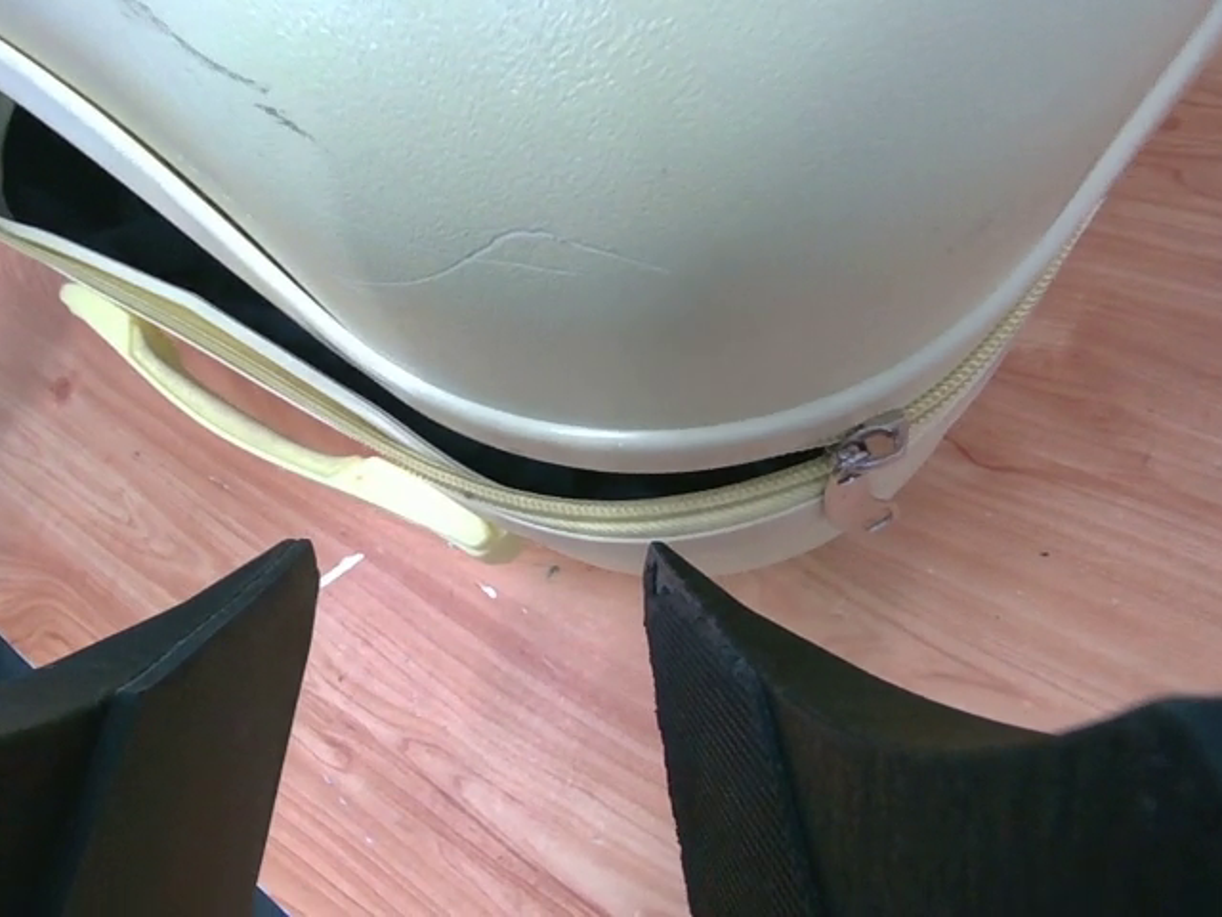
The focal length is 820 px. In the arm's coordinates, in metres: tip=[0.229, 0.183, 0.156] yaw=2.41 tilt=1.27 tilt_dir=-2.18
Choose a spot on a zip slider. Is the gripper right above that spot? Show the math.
Zip slider: at (867, 449)
Going straight down, the gripper lands at: (646, 661)
Offset right in the picture: about 0.070 m
Offset up in the picture: about 0.021 m
Picture right, in the arm's axes = (cos(yaw), sin(yaw)) = (cos(2.41), sin(2.41)) = (-0.744, 0.668)
Picture up, in the arm's axes = (-sin(yaw), cos(yaw)) = (-0.668, -0.744)
Move = offset right * picture right + offset up * picture up = 0.070 * (-0.744, 0.668) + 0.021 * (-0.668, -0.744) = (-0.066, 0.031) m
Goal = tip + move = (0.229, 0.183) + (-0.066, 0.031) = (0.163, 0.214) m
Distance to move = sqrt((-0.066)^2 + 0.031^2) = 0.073 m
Lined up (within 0.02 m)? 0.073 >= 0.02, so no
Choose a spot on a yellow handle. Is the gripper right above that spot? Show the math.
Yellow handle: at (361, 476)
Going straight down, the gripper lands at: (646, 661)
Offset right in the picture: about -0.063 m
Offset up in the picture: about 0.047 m
Picture right, in the arm's axes = (cos(yaw), sin(yaw)) = (cos(2.41), sin(2.41)) = (-0.744, 0.668)
Picture up, in the arm's axes = (-sin(yaw), cos(yaw)) = (-0.668, -0.744)
Move = offset right * picture right + offset up * picture up = -0.063 * (-0.744, 0.668) + 0.047 * (-0.668, -0.744) = (0.015, -0.077) m
Goal = tip + move = (0.229, 0.183) + (0.015, -0.077) = (0.244, 0.106) m
Distance to move = sqrt(0.015^2 + (-0.077)^2) = 0.078 m
Lined up (within 0.02 m)? 0.078 >= 0.02, so no
